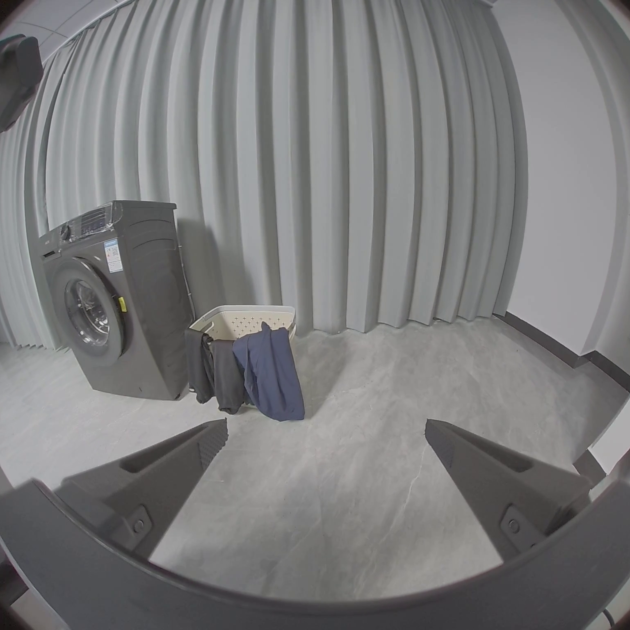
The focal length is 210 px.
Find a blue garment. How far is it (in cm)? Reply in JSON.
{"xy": [265, 357], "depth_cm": 63.3}
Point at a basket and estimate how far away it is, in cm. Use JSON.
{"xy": [232, 320], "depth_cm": 91.5}
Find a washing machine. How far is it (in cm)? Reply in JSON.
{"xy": [147, 302], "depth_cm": 67.3}
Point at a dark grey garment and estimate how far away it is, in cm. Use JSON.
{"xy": [196, 342], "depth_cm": 65.8}
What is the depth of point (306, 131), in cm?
89.0
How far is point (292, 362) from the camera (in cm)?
66.6
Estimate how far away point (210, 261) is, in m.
1.109
